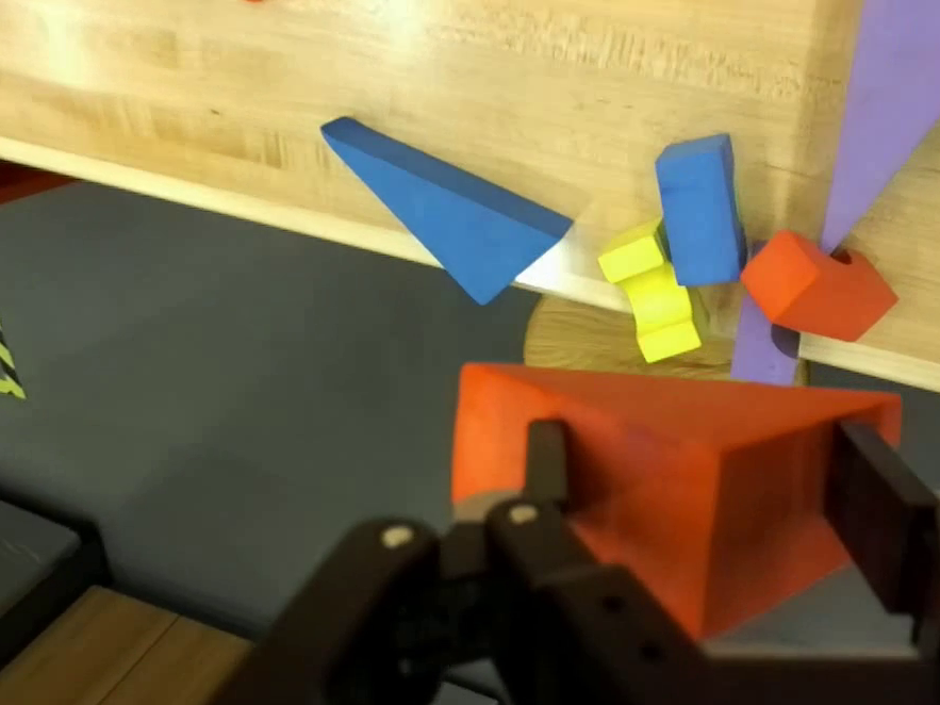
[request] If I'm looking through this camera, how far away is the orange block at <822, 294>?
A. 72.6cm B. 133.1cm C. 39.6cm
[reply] C
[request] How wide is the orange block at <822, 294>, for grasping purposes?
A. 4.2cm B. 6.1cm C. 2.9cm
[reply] A
